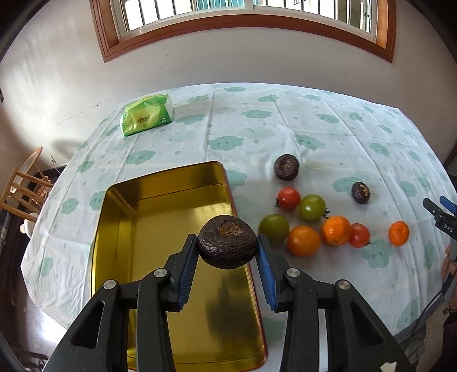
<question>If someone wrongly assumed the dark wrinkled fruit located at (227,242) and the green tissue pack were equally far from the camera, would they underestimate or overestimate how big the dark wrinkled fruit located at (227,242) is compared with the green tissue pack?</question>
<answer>overestimate</answer>
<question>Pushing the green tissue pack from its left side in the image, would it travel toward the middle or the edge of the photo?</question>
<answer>the middle</answer>
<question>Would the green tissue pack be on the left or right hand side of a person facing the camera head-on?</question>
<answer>right</answer>
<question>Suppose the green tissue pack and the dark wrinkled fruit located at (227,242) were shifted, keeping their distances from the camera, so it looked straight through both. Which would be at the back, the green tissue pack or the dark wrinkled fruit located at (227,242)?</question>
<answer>the green tissue pack</answer>
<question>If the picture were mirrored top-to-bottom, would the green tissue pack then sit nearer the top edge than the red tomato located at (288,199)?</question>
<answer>no</answer>
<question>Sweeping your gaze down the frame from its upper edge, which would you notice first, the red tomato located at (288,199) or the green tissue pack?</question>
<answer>the green tissue pack</answer>
